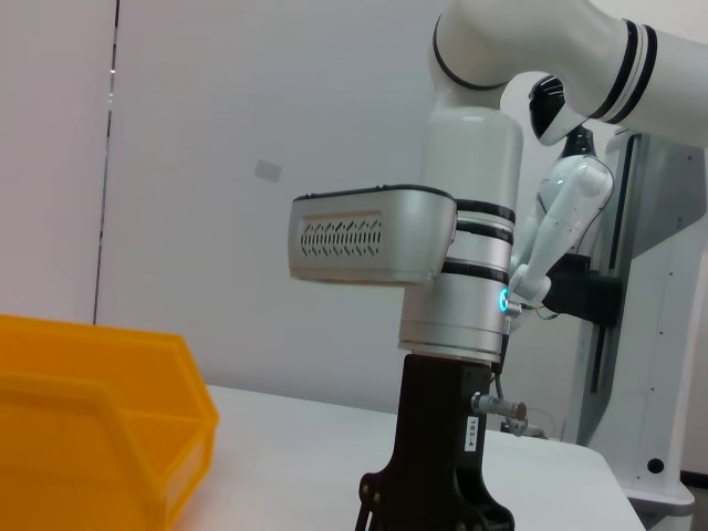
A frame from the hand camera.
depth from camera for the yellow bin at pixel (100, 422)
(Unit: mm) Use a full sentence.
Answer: The yellow bin at pixel (100, 422) appears at a camera distance of 376 millimetres.
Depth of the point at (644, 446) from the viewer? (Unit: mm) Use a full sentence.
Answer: From the viewpoint of this photo, the point at (644, 446) is 1926 millimetres away.
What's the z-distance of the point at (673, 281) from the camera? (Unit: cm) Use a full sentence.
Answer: In this image, the depth of the point at (673, 281) is roughly 185.7 centimetres.
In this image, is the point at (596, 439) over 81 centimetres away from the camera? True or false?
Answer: true
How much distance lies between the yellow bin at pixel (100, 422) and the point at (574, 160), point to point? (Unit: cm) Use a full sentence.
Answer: The distance separating the yellow bin at pixel (100, 422) and the point at (574, 160) is roughly 172.1 centimetres.
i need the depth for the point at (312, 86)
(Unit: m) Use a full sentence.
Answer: In camera coordinates, the point at (312, 86) has a depth of 0.786 metres.
